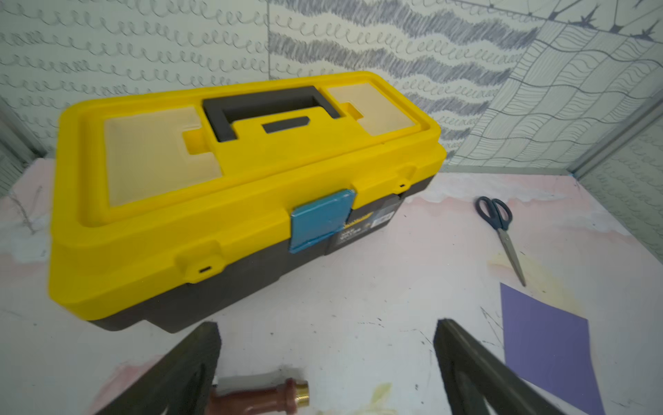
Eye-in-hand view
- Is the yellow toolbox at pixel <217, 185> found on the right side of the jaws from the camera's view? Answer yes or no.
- no
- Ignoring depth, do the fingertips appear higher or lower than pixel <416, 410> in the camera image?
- higher
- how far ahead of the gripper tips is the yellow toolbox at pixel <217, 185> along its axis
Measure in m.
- 0.093 m
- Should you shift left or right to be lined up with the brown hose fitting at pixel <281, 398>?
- left
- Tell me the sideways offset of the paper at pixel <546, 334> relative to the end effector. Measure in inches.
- right 12.4 in
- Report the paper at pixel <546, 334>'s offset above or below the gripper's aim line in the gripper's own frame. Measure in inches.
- down 8.6 in
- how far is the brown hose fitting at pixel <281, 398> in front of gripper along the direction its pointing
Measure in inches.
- 2.3 in
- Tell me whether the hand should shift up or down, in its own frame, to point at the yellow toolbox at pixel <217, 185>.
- up
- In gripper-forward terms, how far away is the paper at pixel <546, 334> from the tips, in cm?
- 15.3 cm
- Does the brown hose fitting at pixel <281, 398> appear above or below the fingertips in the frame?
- below
